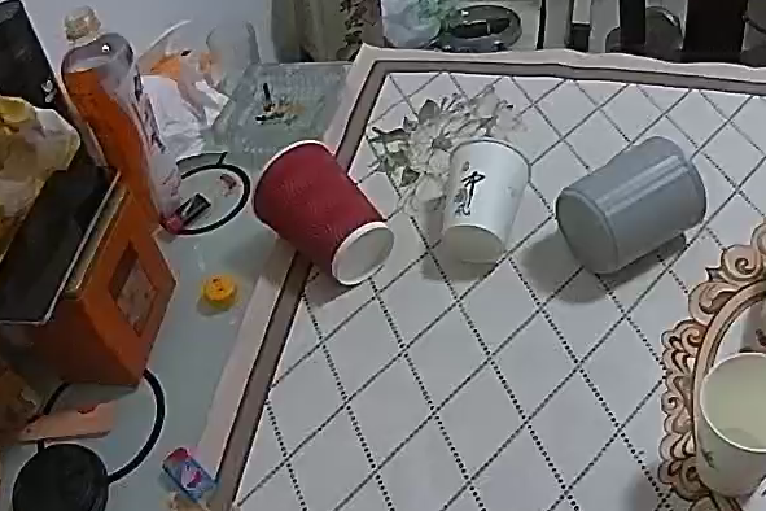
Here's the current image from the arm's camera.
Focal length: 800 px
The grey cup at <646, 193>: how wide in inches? My estimate is 3.1 inches.
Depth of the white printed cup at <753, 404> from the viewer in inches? Its depth is about 19.2 inches.
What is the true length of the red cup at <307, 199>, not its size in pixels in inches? around 5.2 inches
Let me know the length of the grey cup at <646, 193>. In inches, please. It's about 4.8 inches long.
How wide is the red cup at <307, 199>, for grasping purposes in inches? Around 2.8 inches across.
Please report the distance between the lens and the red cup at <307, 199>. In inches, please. 25.2 inches from the camera.
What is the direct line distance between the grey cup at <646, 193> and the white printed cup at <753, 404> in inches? Looks like 8.3 inches.
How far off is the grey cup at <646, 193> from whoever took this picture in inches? That's 24.6 inches.
